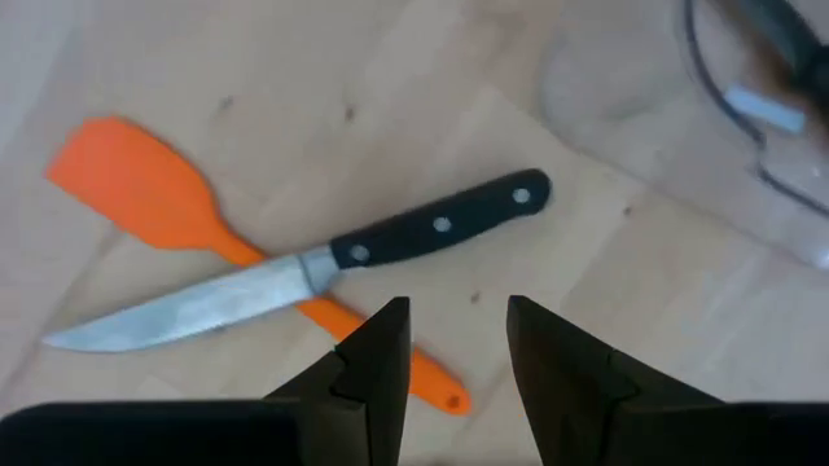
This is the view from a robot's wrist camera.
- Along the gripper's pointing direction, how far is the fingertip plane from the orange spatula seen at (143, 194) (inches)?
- around 2.8 in
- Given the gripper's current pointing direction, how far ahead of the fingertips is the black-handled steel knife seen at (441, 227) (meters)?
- around 0.067 m
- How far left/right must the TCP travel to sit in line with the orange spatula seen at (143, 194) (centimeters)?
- left by 12.3 cm
